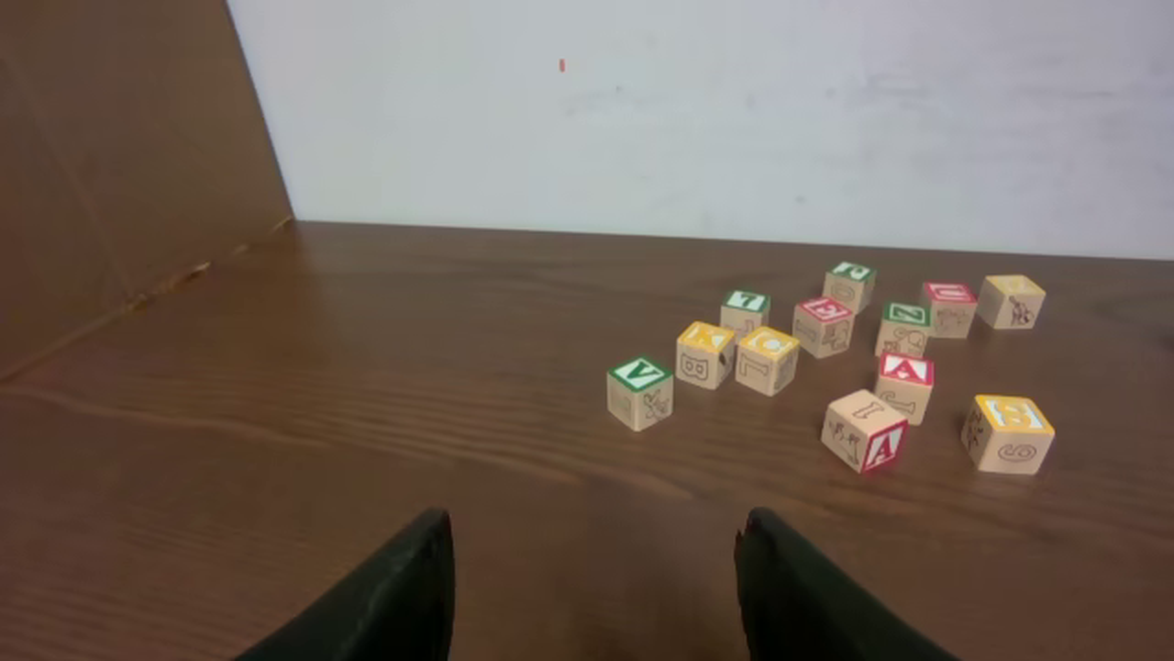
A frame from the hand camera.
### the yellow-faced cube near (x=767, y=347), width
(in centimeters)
approx. 4.0 cm

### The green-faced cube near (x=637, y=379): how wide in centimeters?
approx. 3.9 cm

